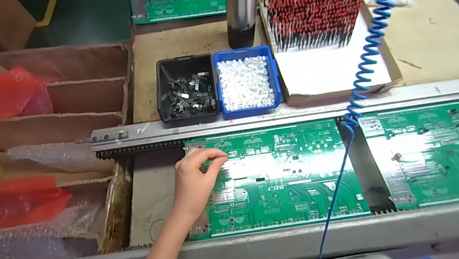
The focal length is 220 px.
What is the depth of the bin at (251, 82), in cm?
46.4
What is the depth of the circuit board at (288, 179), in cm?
41.0
